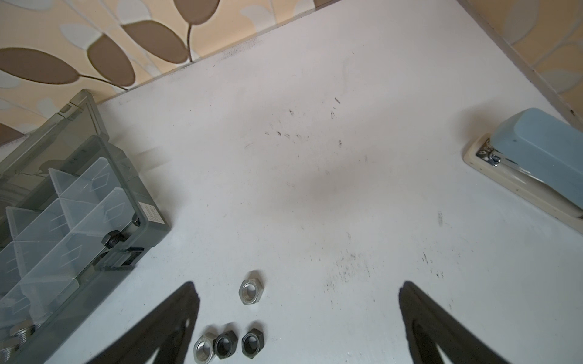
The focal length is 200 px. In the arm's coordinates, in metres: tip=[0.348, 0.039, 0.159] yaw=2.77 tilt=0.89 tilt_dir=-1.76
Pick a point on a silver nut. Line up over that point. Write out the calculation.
Silver nut: pixel (250, 288)
Spot straight below the gripper: (326, 282)
Error right in the picture ≈ -0.091 m
Error up in the picture ≈ -0.007 m
Picture right, in the arm's axes = (cos(yaw), sin(yaw)) = (cos(2.77), sin(2.77)) = (-0.932, 0.363)
Picture up, in the arm's axes = (-sin(yaw), cos(yaw)) = (-0.363, -0.932)
Move = error right × picture right + error up × picture up = -0.091 × (-0.932, 0.363) + (-0.007) × (-0.363, -0.932) = (0.087, -0.027) m
Target = tip + move = (0.348, 0.039) + (0.087, -0.027) = (0.435, 0.012) m
Distance to move = √(0.087² + (-0.027)²) = 0.091 m
Lined up already (within 0.02 m)? 0.091 ≥ 0.02, so no
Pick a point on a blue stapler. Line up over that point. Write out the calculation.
Blue stapler: pixel (536, 151)
Spot straight below the gripper: (326, 282)
Error right in the picture ≈ 0.187 m
Error up in the picture ≈ 0.099 m
Picture right, in the arm's axes = (cos(yaw), sin(yaw)) = (cos(2.77), sin(2.77)) = (-0.932, 0.363)
Picture up, in the arm's axes = (-sin(yaw), cos(yaw)) = (-0.363, -0.932)
Move = error right × picture right + error up × picture up = 0.187 × (-0.932, 0.363) + 0.099 × (-0.363, -0.932) = (-0.210, -0.024) m
Target = tip + move = (0.348, 0.039) + (-0.210, -0.024) = (0.138, 0.015) m
Distance to move = √((-0.210)² + (-0.024)²) = 0.211 m
Lined up already (within 0.02 m)? 0.211 ≥ 0.02, so no
